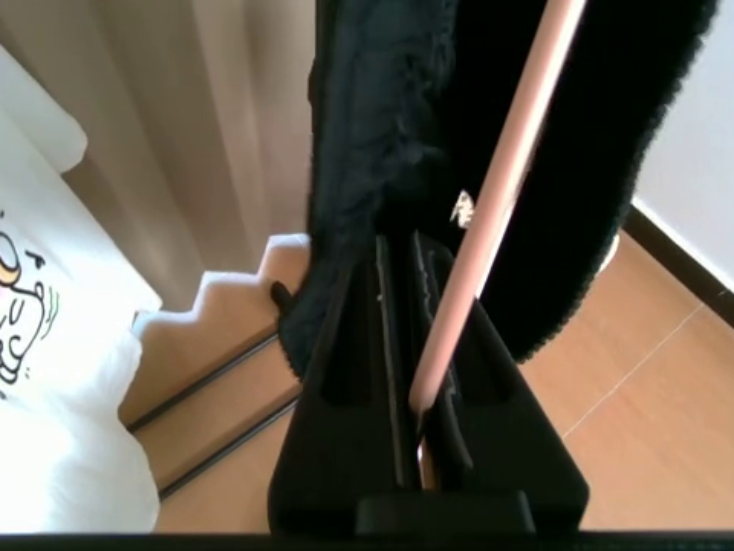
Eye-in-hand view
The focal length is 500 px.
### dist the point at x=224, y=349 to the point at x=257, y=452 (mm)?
Approximately 267 millimeters

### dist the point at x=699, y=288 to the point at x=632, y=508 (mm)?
Approximately 671 millimeters

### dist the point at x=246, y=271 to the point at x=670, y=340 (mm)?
Approximately 1163 millimeters

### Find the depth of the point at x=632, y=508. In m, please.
Approximately 1.140 meters

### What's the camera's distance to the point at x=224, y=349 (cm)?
Approximately 123.5 centimeters

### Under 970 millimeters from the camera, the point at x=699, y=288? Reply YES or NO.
NO

